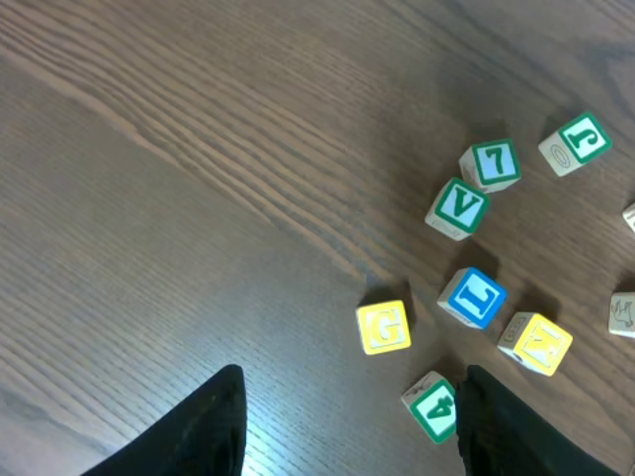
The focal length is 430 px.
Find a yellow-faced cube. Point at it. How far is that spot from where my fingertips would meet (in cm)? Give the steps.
Where the fingertips would meet: pixel (344, 390), depth ≈ 9.5 cm
Yellow-faced cube: pixel (381, 317), depth ≈ 27.6 cm
Forward = object depth - fingertip depth = 27.6 - 9.5 = 18.1 cm
Right of the fingertips ≈ 2.2 cm
Down from the fingertips ≈ 1.7 cm
Straight-line distance = sqrt(forward^2 + right^2 + down^2) = sqrt(18.1^2 + 2.2^2 + 1.7^2) = 18.3 cm
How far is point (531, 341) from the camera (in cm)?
27.7
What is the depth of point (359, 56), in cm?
33.5
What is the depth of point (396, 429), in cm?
29.5
